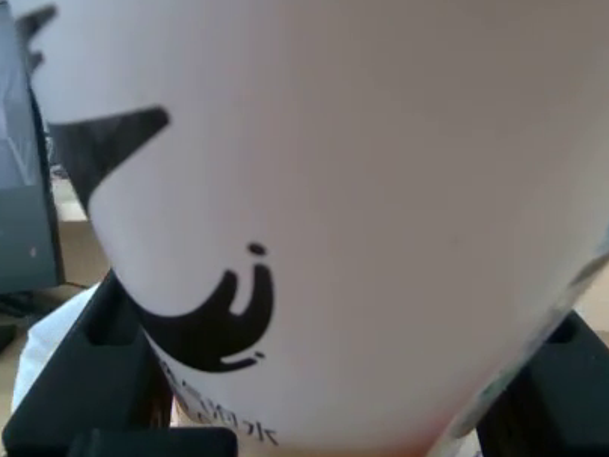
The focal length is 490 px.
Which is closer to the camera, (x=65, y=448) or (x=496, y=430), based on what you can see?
(x=65, y=448)

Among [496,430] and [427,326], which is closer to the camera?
[427,326]

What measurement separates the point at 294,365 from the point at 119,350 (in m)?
0.03

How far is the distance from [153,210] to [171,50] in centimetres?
1.8

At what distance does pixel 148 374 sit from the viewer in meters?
0.08

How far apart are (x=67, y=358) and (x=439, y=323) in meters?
0.06

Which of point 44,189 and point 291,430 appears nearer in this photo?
point 291,430

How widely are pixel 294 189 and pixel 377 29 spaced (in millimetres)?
16

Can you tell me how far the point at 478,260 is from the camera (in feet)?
0.17

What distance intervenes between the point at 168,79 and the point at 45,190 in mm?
476

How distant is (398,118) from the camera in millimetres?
44

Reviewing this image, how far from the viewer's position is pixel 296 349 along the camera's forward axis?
6.0cm

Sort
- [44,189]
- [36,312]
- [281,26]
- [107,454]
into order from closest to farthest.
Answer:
[281,26] → [107,454] → [44,189] → [36,312]

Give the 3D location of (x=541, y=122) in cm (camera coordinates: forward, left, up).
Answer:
(4.5, -2.1, 0.9)

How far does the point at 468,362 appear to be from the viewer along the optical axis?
0.06 m

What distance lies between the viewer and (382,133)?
44 millimetres

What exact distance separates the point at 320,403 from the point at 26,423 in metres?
0.04

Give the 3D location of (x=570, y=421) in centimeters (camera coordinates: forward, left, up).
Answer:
(7.0, -3.6, -2.6)

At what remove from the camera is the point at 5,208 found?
0.46 m

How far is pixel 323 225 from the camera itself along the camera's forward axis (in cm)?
5.0

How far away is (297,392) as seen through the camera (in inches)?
2.53

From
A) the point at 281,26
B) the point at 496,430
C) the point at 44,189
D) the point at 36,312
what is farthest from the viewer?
the point at 36,312

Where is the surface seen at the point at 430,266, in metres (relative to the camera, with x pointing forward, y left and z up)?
(0.052, -0.013, -0.004)
